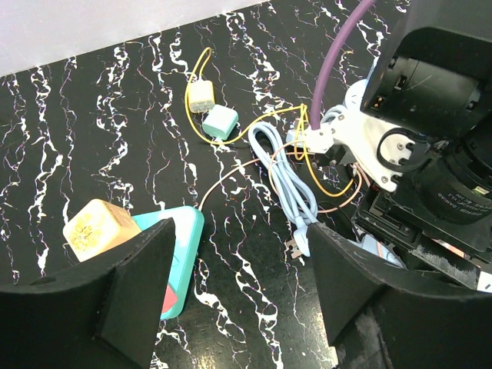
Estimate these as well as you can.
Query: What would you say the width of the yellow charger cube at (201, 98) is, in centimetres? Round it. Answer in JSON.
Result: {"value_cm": 4}
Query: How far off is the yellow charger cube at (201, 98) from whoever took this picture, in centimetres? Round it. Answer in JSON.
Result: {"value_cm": 48}
